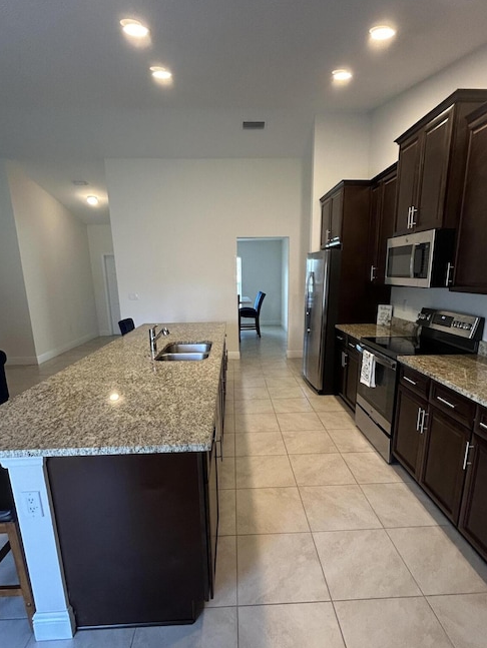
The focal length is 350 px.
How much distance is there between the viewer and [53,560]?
125 cm

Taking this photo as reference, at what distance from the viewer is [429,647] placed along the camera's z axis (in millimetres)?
1222

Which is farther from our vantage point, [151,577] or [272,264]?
[272,264]

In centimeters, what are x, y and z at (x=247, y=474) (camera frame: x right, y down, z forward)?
(3, 111, 243)

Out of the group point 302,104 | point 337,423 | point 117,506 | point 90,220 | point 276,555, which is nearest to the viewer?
point 117,506

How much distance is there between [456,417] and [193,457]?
4.62 ft

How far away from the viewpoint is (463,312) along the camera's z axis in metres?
2.65

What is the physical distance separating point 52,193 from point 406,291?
6.60 m

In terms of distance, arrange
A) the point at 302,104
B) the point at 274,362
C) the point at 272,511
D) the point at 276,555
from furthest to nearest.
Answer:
the point at 274,362 → the point at 302,104 → the point at 272,511 → the point at 276,555

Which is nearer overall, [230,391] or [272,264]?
[230,391]

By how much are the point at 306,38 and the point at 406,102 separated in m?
1.41

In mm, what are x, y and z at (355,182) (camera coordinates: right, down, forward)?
(1155, -1424, 3721)

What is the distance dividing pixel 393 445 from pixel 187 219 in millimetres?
4657

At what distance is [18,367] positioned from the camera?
19.0 ft

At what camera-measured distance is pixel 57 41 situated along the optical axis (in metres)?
2.92

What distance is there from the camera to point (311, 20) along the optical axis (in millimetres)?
2699

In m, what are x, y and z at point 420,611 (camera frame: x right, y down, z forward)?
(0.77, 1.26, 1.37)

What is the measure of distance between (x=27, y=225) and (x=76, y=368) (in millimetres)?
4953

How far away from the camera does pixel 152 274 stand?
5870 millimetres

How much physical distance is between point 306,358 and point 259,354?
5.72ft

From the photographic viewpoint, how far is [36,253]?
6.22m

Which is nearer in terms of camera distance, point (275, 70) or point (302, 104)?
point (275, 70)

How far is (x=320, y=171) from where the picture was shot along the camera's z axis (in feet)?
14.9
